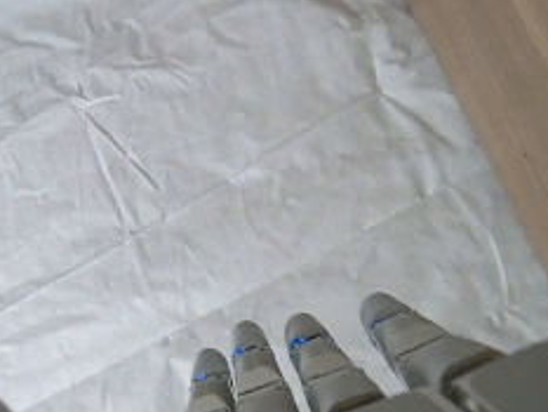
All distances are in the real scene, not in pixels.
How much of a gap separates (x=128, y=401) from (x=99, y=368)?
0.169ft

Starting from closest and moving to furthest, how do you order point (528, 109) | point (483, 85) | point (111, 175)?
1. point (528, 109)
2. point (483, 85)
3. point (111, 175)

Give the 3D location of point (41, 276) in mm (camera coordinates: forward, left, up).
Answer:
(591, 284, -76)

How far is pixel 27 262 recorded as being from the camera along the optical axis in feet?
1.97

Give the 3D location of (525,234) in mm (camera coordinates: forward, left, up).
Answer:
(525, -206, -29)

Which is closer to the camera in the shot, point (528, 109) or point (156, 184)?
point (528, 109)

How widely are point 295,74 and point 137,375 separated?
1.119 feet

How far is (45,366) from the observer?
0.56 m

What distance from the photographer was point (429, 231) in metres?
0.54

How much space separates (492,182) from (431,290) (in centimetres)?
10.4

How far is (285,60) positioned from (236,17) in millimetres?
75

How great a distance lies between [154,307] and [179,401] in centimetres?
10.0

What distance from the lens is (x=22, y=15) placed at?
2.331 feet

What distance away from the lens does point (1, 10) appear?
72.0cm

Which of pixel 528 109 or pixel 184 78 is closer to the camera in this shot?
pixel 528 109

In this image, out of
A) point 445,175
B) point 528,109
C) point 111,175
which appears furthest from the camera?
point 111,175

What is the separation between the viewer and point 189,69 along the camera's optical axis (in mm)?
623

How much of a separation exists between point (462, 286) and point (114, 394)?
13.98 inches

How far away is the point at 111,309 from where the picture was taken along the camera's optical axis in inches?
22.24

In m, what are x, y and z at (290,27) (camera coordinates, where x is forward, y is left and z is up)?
(0.613, -0.008, 0.170)

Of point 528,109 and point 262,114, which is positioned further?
point 262,114

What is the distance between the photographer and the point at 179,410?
51.7 centimetres

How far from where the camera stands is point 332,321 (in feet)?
1.73
